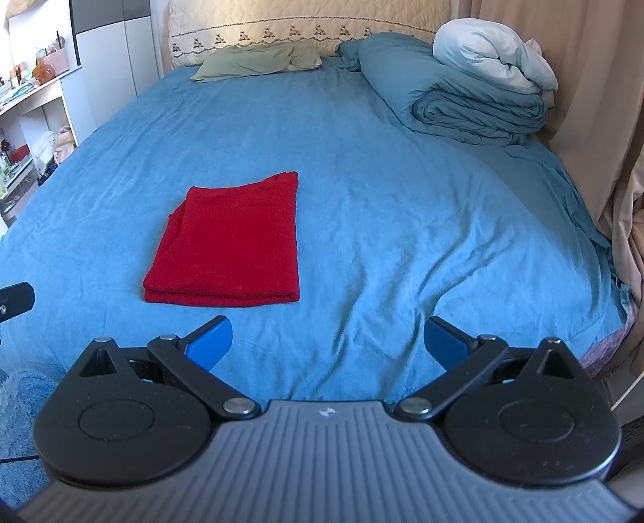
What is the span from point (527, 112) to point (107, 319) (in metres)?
1.23

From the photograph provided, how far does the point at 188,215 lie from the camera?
47.9 centimetres

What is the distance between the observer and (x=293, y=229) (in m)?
0.46

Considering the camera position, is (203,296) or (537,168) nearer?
(203,296)

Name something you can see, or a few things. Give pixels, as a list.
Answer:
- beige curtain [604, 101]

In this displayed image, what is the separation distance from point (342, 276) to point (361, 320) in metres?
0.07

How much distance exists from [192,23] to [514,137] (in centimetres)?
177.9

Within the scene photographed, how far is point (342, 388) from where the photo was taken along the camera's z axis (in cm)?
31.9

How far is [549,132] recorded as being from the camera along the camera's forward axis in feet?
2.59

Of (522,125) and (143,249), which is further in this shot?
(522,125)

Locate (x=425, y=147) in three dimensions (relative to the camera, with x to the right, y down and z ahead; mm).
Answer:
(268, -292, 740)

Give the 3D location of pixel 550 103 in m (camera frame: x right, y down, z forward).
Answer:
(0.797, -0.545, 0.735)

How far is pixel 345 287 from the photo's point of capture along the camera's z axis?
41.6 cm

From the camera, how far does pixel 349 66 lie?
1366 mm

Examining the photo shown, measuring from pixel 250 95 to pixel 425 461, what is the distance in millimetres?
1241

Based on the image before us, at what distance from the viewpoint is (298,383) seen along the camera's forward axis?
1.050 feet

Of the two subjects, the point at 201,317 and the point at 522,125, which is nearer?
the point at 201,317

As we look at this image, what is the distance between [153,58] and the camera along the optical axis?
1.32m
